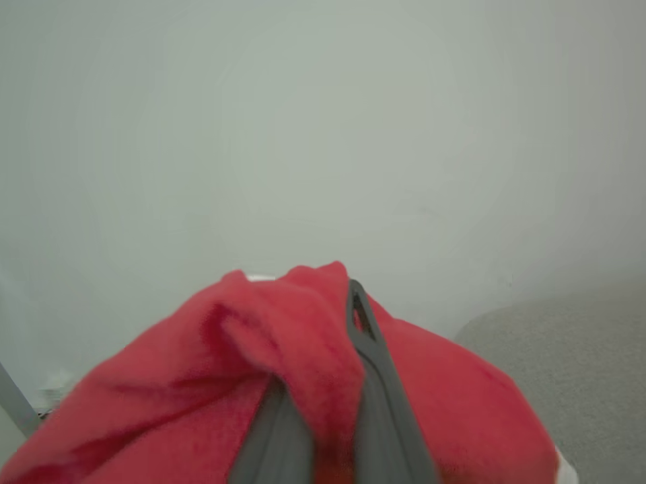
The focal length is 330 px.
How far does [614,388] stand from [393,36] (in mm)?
524

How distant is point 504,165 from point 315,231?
0.356m

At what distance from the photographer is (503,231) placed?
585 mm

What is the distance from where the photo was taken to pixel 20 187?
67.7 centimetres

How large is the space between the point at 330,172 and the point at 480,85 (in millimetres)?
283

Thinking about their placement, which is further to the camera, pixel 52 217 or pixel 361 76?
pixel 52 217

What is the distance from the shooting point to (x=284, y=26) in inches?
20.17

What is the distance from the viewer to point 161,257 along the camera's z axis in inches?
27.29

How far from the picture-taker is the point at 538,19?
0.460 m

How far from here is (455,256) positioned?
2.011 ft

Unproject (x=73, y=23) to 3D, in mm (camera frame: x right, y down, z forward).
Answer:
(-425, -371, 547)

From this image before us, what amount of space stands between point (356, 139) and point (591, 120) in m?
0.386

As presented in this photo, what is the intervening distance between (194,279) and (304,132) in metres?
0.386

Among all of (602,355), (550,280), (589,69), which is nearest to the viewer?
(602,355)

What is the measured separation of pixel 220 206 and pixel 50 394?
70.0 centimetres

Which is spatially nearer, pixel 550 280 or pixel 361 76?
pixel 361 76

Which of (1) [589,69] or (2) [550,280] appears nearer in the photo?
(1) [589,69]

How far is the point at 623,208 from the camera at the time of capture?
539 millimetres

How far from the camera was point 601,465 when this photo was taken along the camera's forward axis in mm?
209

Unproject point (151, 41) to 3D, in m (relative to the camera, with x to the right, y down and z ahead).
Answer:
(-0.286, -0.335, 0.544)

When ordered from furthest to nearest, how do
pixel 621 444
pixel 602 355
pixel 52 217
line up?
pixel 52 217
pixel 602 355
pixel 621 444

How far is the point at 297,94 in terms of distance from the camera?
1.796ft

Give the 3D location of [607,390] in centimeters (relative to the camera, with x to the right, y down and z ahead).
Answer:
(23.8, 12.4, 25.2)
